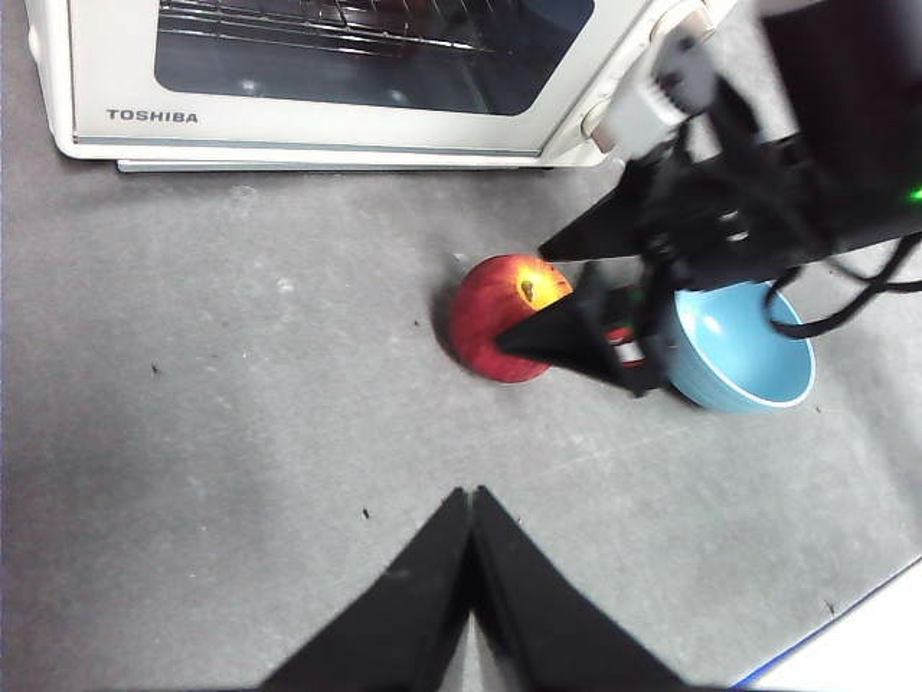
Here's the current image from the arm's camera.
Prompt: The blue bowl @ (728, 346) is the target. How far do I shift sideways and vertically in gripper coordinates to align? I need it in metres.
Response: 0.198 m to the right, 0.107 m down

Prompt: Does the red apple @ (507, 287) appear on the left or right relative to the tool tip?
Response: right

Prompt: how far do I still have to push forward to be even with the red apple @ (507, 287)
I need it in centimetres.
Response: 24.9 cm

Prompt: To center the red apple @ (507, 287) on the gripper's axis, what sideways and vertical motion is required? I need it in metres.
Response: 0.019 m to the right, 0.026 m down

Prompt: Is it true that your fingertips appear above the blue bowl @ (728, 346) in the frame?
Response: no

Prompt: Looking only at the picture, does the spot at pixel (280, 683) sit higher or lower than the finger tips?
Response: lower

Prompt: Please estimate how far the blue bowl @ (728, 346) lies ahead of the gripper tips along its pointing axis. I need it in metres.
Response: 0.373 m

